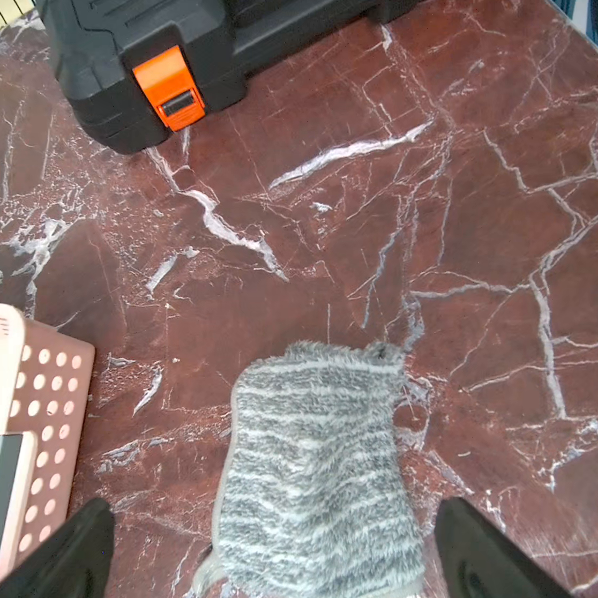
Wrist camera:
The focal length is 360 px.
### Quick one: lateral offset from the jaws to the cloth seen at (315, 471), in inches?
right by 0.8 in

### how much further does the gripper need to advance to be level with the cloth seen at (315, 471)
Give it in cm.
about 7.0 cm

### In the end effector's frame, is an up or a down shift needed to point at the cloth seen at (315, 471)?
down

